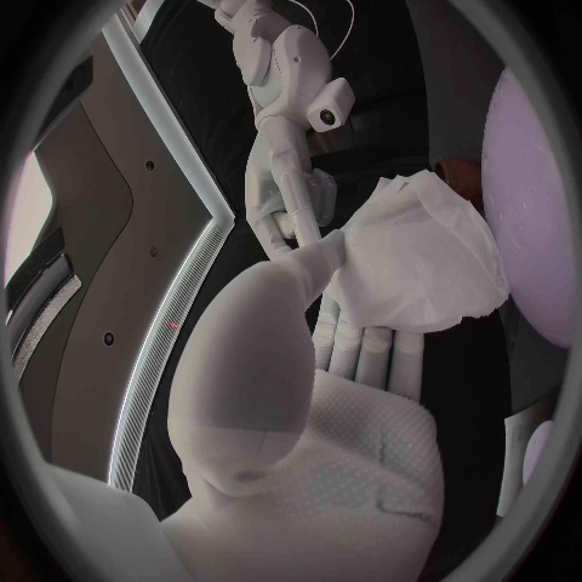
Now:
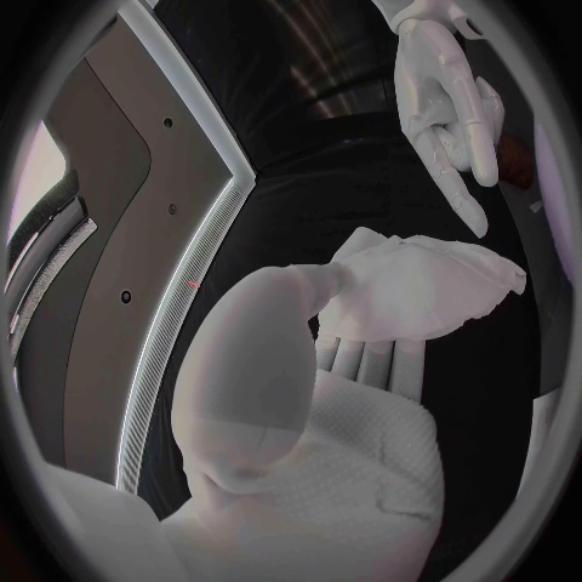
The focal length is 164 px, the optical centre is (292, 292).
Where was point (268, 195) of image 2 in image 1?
[246, 236]
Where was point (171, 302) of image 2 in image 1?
[154, 344]
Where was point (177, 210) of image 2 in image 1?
[158, 253]
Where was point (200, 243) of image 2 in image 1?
[181, 285]
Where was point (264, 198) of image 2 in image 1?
[243, 239]
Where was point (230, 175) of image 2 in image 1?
[210, 216]
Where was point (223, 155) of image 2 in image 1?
[203, 197]
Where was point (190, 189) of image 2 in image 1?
[171, 232]
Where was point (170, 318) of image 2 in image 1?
[153, 360]
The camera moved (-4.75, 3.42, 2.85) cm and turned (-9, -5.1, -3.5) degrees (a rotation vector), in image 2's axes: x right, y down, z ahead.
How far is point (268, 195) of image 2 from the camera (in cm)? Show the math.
Same point in image 1: (246, 236)
Lens distortion: too large to triangulate
Depth ≈ 125.2 cm
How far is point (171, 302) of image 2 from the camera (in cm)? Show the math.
Same point in image 1: (154, 344)
Lens distortion: too large to triangulate
Depth ≈ 108.9 cm
